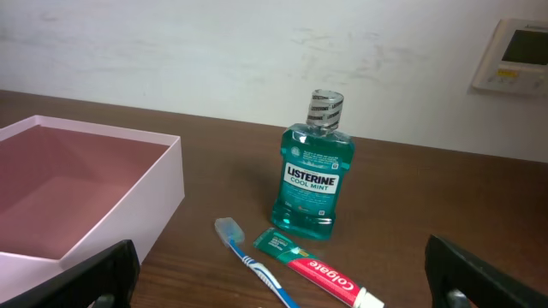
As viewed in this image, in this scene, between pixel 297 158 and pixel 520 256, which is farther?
pixel 520 256

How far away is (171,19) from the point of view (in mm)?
551

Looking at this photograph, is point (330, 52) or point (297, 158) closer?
point (297, 158)

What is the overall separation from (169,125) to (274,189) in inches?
11.52

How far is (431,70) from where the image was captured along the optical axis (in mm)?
545

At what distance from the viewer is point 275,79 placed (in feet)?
1.923

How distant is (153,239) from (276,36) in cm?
42.8

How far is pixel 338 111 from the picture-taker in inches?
10.58

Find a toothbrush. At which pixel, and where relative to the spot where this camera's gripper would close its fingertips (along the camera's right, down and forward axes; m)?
(256, 265), offset (-0.015, 0.080, 0.188)

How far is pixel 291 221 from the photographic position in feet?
1.089

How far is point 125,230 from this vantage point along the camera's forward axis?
246mm

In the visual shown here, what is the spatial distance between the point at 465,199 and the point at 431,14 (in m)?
0.334

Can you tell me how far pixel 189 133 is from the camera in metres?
0.558

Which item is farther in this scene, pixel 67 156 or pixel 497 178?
pixel 497 178

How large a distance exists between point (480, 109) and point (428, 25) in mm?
213

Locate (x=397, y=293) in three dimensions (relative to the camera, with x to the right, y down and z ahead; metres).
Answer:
(0.129, 0.145, 0.283)

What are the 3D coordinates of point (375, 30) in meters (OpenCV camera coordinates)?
(0.197, -0.232, 0.523)

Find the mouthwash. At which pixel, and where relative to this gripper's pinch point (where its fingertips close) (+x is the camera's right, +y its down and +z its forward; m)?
(312, 185), offset (0.045, 0.000, 0.204)

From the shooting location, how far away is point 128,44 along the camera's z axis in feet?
1.915
